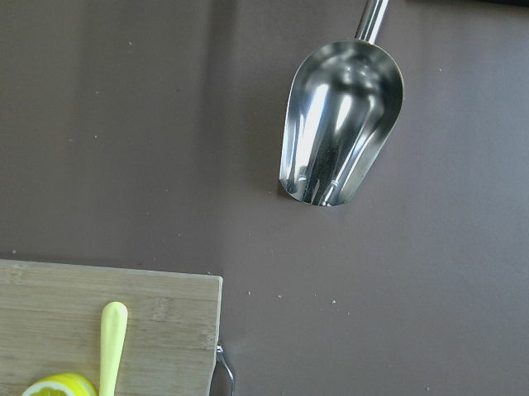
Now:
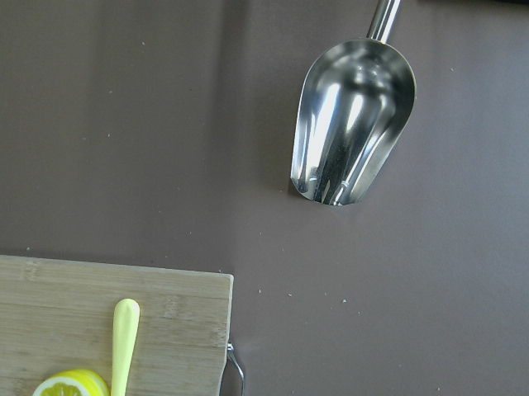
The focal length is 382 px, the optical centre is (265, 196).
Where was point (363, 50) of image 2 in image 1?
[351, 51]
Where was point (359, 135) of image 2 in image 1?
[348, 136]
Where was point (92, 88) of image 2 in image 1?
[78, 89]
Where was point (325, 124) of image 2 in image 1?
[313, 124]
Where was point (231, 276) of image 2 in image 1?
[220, 278]
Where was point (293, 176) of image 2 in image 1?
[281, 176]
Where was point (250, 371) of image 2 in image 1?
[240, 373]
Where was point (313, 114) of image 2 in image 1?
[302, 114]
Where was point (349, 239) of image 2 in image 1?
[338, 240]
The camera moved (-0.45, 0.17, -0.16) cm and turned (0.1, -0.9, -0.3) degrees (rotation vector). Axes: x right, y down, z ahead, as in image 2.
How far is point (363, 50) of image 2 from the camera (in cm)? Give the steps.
Same point in image 1: (351, 51)
Lens distortion: small
With the camera's turn undone = (351, 51) rotated by (-0.1, 0.9, 0.3) degrees = (358, 52)
Parallax in x = 358 - 363 = -5 px, too small to triangulate
Estimated depth ~ 32.8 cm
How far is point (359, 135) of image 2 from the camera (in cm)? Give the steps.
Same point in image 1: (348, 136)
Lens distortion: small
With the camera's turn undone = (348, 136) rotated by (-0.1, 0.9, 0.3) degrees = (355, 137)
Parallax in x = 355 - 359 = -4 px, too small to triangulate
Estimated depth ~ 34.0 cm
